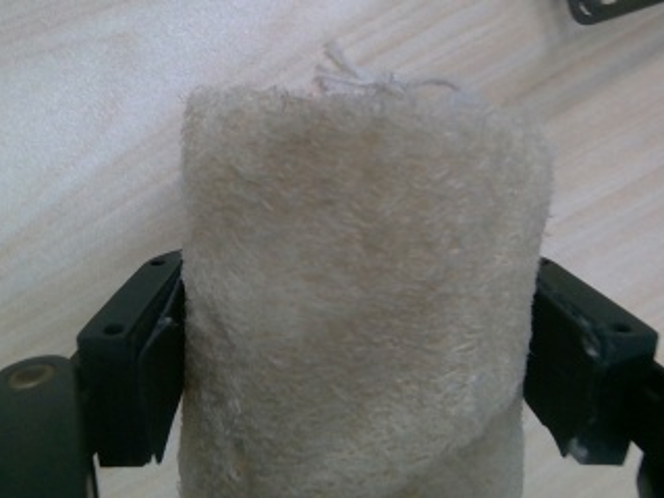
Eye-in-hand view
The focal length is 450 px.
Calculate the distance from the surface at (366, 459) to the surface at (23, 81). ~12.0 centimeters.
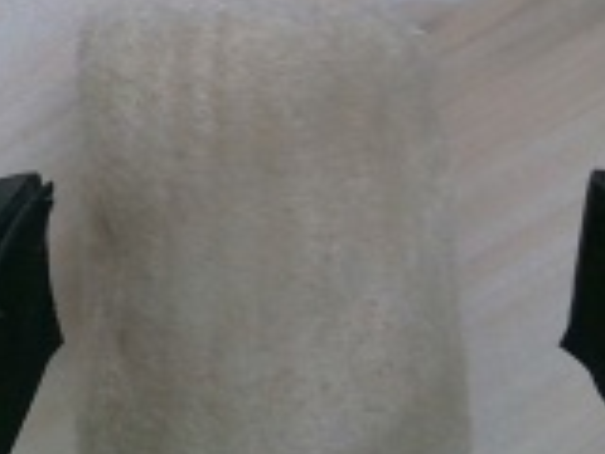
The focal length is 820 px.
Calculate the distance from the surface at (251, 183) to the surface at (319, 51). ~2.1 centimeters.
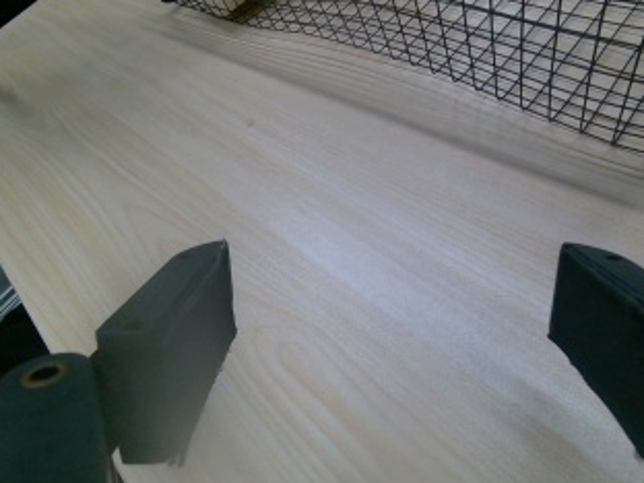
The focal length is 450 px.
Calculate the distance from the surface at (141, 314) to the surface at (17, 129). ~36.1 centimeters.
